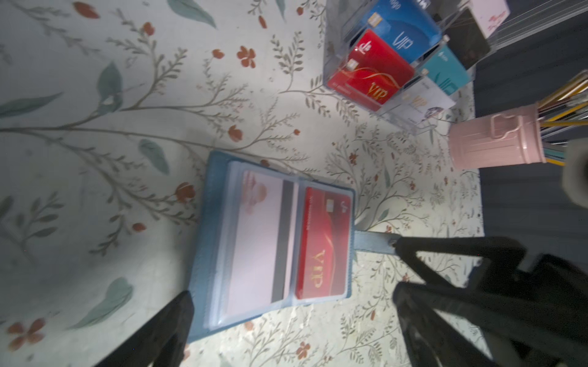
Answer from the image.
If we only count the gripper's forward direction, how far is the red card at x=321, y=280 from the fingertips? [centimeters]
About 6.6 centimeters along the axis.
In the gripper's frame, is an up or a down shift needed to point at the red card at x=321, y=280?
Move down.
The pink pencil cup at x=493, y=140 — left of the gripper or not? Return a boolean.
False
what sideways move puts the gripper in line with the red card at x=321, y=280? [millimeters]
Close to 26 millimeters to the right.
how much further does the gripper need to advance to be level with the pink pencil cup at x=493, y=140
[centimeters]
Something like 27.8 centimeters.
